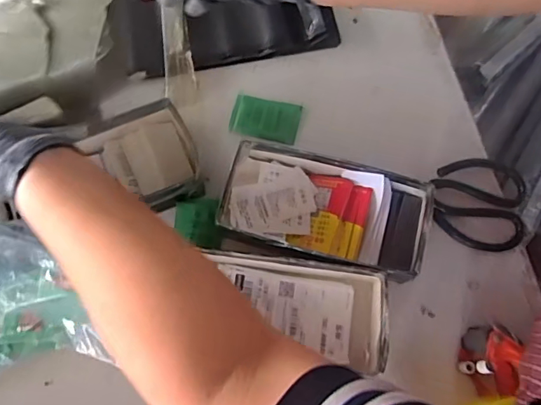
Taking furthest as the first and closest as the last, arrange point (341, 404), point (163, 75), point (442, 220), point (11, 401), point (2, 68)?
point (163, 75)
point (442, 220)
point (11, 401)
point (2, 68)
point (341, 404)

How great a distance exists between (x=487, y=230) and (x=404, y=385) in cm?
19.9

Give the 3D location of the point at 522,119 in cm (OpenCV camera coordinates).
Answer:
(48.2, -15.9, 95.3)

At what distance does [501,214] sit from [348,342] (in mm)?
232

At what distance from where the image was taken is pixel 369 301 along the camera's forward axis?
52.7 centimetres

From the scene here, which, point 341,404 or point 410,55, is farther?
point 410,55

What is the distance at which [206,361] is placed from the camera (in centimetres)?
27.7

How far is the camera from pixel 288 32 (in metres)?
0.636

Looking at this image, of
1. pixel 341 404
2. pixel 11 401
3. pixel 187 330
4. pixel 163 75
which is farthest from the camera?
pixel 163 75

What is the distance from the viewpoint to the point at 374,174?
544 millimetres

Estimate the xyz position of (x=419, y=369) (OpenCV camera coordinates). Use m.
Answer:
(0.154, 0.173, 0.511)

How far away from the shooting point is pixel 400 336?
52.1 centimetres

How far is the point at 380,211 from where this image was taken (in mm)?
546

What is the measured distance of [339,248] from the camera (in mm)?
532

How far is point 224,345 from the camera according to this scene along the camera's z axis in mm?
288

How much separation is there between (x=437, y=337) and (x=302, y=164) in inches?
9.30

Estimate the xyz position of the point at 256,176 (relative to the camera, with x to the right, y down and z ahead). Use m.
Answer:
(-0.016, -0.030, 0.551)

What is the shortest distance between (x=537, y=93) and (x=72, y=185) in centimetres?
94.0

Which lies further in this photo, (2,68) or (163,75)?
(163,75)

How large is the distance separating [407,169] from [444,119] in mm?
90

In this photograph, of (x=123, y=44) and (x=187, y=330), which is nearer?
(x=187, y=330)

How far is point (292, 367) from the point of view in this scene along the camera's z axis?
28.5 cm

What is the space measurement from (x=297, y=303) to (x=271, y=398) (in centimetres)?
25.7
